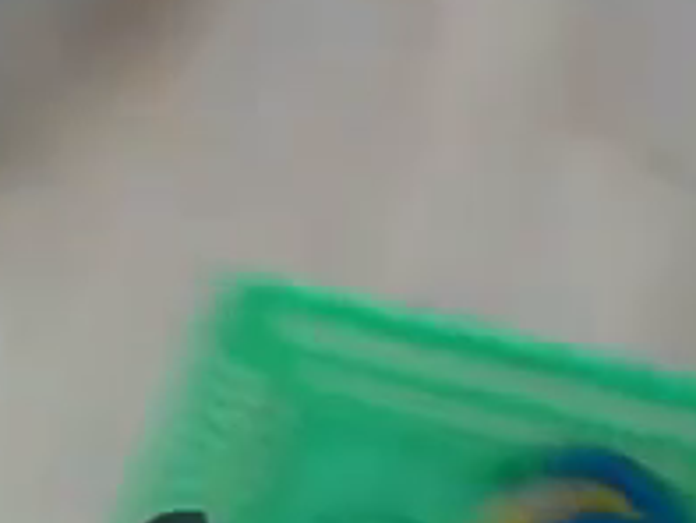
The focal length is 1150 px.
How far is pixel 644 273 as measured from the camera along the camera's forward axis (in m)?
0.356

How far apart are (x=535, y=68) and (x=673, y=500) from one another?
155mm

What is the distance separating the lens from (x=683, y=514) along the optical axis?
0.320m

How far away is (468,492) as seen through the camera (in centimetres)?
33.2

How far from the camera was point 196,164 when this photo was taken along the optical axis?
0.397m

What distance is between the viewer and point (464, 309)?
14.15 inches

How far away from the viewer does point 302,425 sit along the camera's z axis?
34.8 centimetres

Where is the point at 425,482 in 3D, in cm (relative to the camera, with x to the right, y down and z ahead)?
(2.3, 6.6, 33.5)

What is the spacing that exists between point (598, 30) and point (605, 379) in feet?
0.448

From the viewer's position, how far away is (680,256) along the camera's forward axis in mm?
357

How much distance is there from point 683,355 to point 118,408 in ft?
0.575

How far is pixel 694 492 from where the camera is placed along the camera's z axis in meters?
0.323

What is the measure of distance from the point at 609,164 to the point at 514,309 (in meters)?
0.060

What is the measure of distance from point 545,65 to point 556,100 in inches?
0.57

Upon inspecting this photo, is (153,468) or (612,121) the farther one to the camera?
(612,121)

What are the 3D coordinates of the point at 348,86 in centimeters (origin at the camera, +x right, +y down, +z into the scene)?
(0.0, -5.9, 40.3)

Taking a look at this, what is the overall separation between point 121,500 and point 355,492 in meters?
0.072

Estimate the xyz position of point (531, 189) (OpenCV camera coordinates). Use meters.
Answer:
(0.060, -0.023, 0.375)

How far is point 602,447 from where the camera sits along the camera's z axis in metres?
0.332
